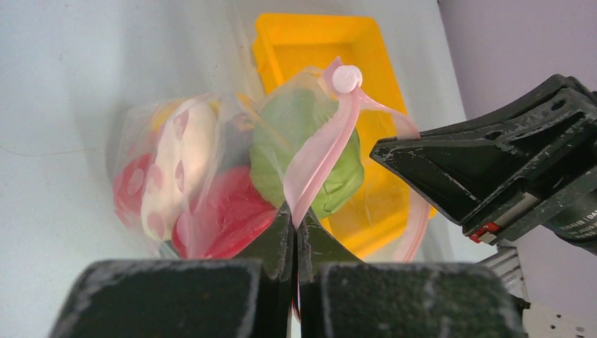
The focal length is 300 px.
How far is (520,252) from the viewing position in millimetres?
761

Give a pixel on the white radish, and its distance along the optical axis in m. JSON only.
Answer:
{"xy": [184, 158], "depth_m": 0.248}

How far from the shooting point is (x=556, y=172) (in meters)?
0.17

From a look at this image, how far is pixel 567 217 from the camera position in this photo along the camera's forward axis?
0.576 feet

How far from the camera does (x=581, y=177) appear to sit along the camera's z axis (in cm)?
15.6

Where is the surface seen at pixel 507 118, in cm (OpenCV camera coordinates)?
(12.9, -3.2, 18.7)

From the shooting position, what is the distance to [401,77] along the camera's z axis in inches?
25.84

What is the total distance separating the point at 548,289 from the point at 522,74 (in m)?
0.52

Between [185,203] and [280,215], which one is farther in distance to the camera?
[185,203]

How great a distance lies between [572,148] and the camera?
15.9 cm

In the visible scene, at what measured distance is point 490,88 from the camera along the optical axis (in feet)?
2.53

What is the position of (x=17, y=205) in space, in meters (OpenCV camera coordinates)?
(-0.284, 0.037, 0.300)

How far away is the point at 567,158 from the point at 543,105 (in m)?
0.03

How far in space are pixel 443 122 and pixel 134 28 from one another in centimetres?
63.9

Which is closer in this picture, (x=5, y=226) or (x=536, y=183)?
(x=536, y=183)

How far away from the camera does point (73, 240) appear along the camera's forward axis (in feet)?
1.04

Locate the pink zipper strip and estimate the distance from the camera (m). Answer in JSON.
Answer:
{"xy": [320, 151], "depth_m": 0.134}

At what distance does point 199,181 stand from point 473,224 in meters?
0.20

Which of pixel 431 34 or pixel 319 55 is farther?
pixel 431 34
